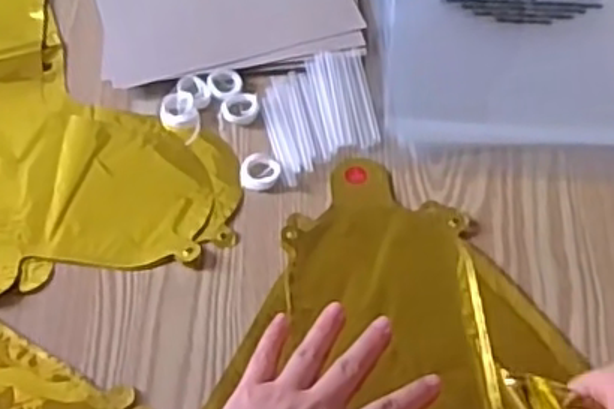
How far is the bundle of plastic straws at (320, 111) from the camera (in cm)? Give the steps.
Edge pixels: (267, 137), (369, 89)
Actual span: about 8.0 cm
Span in pixels = sqrt((369 - 267)^2 + (137 - 89)^2) = 113 px
Focal length: about 840 px
Depth = focal length * actual span / span in pixels = 840 * 8.0 / 113 = 59.5 cm
